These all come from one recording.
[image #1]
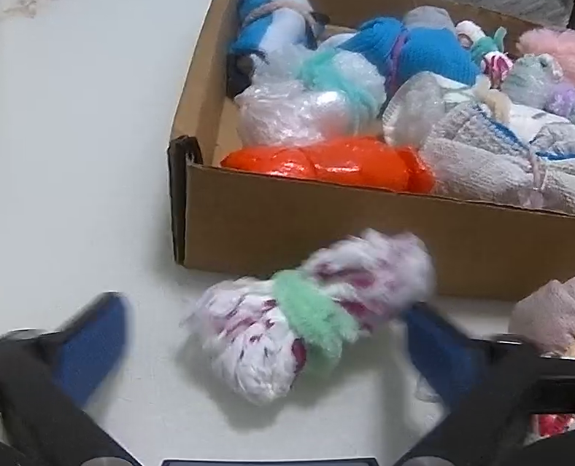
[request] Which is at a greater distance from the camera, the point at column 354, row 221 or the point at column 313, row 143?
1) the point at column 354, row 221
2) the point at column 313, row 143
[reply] 2
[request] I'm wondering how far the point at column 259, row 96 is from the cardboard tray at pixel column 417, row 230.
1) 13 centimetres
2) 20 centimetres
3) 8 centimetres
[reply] 3
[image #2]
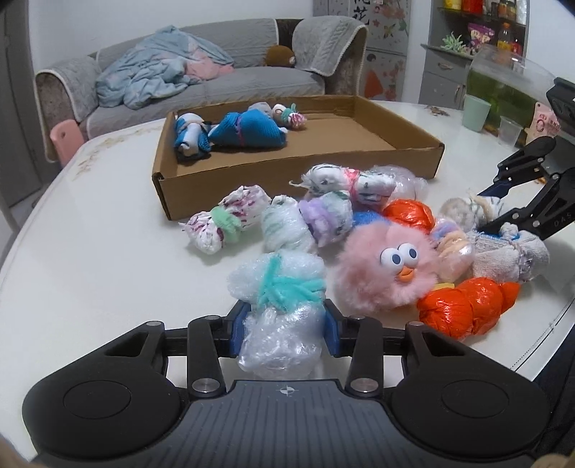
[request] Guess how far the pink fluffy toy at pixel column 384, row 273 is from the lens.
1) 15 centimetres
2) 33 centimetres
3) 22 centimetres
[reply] 1
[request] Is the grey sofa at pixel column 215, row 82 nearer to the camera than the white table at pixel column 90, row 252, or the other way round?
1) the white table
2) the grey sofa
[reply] 1
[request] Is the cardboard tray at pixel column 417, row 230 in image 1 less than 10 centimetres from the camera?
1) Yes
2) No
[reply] 2
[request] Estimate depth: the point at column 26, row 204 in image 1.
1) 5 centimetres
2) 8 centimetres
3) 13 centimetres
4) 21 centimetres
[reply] 4
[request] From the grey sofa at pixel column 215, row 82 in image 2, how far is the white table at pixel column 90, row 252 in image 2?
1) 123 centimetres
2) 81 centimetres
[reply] 1
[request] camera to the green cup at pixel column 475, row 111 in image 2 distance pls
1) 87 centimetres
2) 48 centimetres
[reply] 2
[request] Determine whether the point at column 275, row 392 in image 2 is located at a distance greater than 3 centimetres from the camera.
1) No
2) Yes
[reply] 2
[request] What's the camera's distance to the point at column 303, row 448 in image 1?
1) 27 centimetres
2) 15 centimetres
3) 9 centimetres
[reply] 2
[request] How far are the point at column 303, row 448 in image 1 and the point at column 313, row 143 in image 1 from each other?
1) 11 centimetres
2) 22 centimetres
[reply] 1
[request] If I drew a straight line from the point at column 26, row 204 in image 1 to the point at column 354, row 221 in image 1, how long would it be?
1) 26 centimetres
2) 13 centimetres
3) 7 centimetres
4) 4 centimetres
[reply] 2
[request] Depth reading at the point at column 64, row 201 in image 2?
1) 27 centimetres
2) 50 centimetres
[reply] 1
